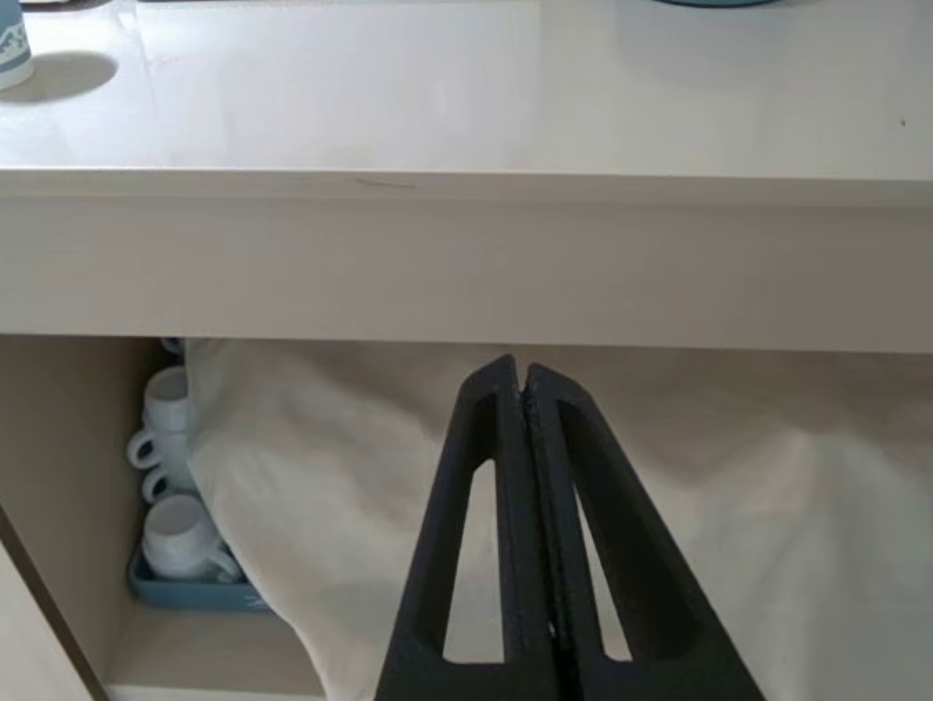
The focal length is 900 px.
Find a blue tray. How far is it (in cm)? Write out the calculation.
Pixel: (189, 595)
Edge pixels: (128, 572), (253, 611)
Apparent size = sqrt((253 - 128)^2 + (611 - 572)^2) = 131 px
Physical size: about 11.7 cm
Distance from the camera = focal length * physical size / apparent size = 900 * 11.7 / 131 = 80.4 cm
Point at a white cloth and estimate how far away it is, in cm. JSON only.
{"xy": [837, 468], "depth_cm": 66.7}
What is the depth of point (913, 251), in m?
0.420
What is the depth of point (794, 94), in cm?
46.2
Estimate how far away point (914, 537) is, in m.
0.687
